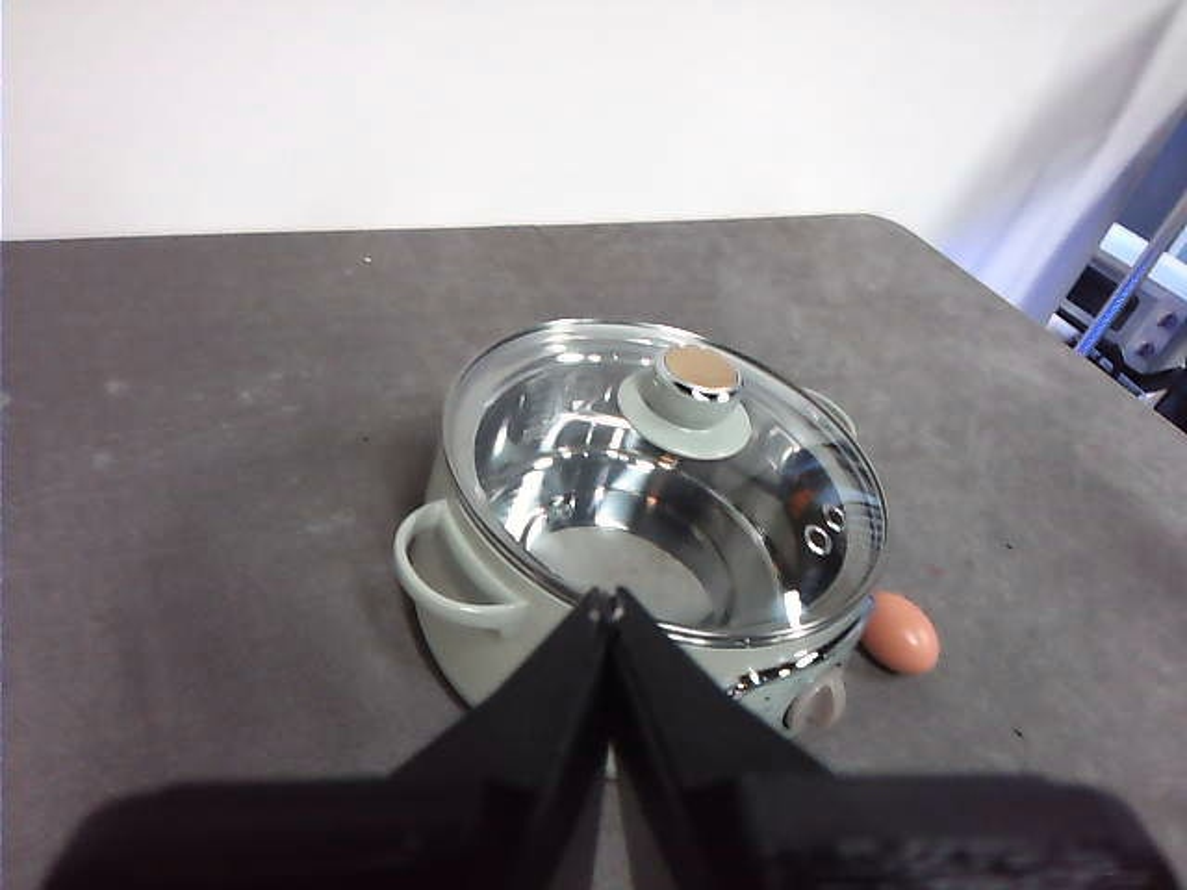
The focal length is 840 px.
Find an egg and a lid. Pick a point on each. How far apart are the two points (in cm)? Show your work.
Egg: at (898, 631), depth ≈ 53.6 cm
Lid: at (668, 484), depth ≈ 55.3 cm
Difference in the image plane ≈ 17.1 cm
Depth difference = 55.3 - 53.6 = 1.7 cm
Total distance = sqrt(difference in the image plane^2 + depth difference^2) = sqrt(17.1^2 + 1.7^2) = 17.2 cm
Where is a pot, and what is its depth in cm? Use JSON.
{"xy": [503, 649], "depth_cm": 38.4}
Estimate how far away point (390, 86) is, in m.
0.732
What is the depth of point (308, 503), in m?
0.536
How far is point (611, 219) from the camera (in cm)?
96.4
